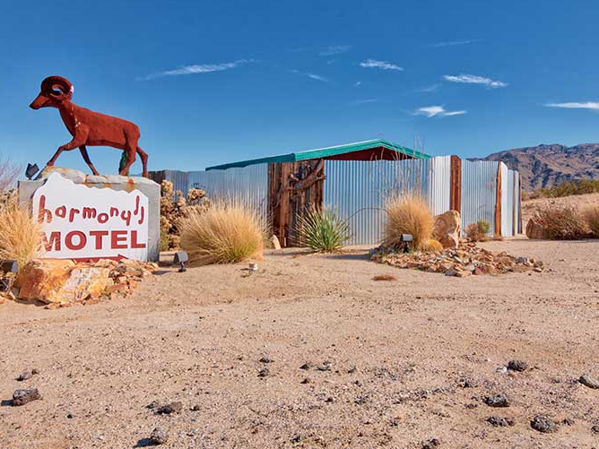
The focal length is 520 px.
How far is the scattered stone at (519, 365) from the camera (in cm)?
357.3
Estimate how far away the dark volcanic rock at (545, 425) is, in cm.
261.1
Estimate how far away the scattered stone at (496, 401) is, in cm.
292.6
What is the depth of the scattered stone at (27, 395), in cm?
311.1
